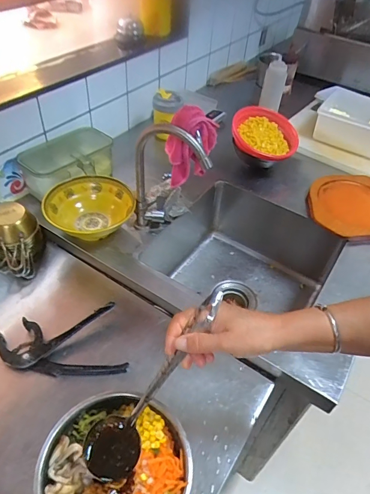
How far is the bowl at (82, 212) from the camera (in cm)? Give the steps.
Endpoints: (41, 207), (135, 207)
Actual size ≈ 20.6 cm
Size in pixels = 135 − 41 = 94 px
Focal length ≈ 370 px
Distance = focal length × actual size ÷ size in pixels = 370 × 20.6 ÷ 94 = 81.1 cm
